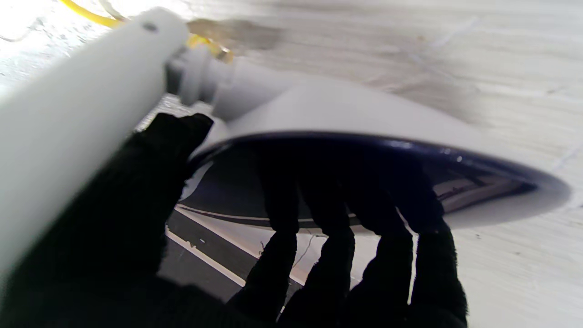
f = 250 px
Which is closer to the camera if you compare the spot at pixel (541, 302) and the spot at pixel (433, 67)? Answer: spot at pixel (433, 67)
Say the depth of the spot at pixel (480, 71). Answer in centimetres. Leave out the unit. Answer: 8.2
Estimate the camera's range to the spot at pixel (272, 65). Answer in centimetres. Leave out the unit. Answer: 12.1
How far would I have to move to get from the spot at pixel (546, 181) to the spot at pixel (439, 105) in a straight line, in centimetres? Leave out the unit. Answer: 4.9
